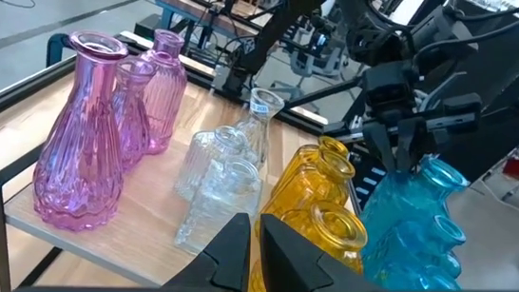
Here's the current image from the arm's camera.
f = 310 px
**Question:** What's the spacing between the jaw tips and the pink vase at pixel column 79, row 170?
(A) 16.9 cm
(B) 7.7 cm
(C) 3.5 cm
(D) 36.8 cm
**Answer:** A

